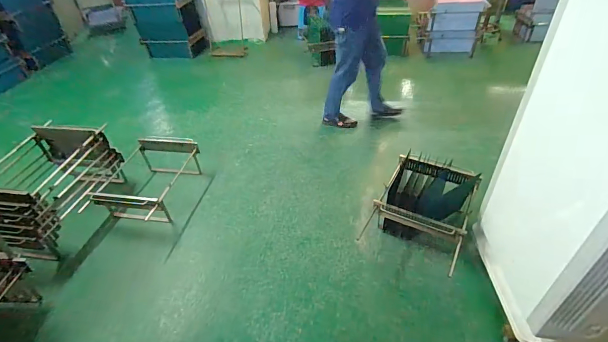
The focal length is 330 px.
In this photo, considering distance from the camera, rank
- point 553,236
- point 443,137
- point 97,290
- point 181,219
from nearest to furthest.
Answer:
1. point 553,236
2. point 97,290
3. point 181,219
4. point 443,137

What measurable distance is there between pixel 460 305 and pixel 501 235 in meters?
0.361

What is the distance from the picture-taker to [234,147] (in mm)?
2525

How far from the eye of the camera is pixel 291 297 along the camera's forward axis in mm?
1542

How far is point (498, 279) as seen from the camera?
58.60 inches

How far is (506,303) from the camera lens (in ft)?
4.718

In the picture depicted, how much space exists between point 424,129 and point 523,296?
5.330 feet

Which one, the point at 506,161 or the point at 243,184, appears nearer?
the point at 506,161

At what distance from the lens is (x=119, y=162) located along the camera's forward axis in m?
2.113

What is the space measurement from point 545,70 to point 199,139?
7.441 feet

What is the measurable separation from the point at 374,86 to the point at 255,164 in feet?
3.745

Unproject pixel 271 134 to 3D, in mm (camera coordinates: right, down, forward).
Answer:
(-260, -292, 2662)

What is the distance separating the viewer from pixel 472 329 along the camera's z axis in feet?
4.563

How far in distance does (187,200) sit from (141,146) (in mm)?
567

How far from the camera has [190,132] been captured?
275.5 cm

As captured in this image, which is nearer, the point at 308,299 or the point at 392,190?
the point at 308,299

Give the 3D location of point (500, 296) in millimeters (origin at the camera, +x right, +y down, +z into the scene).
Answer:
(861, 551, 1461)

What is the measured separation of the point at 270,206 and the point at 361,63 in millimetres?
1263

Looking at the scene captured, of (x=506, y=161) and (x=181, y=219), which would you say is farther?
(x=181, y=219)

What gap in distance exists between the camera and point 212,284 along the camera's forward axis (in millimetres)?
1635

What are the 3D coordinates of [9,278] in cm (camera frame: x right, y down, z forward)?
(-128.9, 47.2, 145.6)

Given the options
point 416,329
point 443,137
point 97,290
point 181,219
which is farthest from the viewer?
point 443,137

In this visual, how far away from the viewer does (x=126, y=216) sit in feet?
6.561
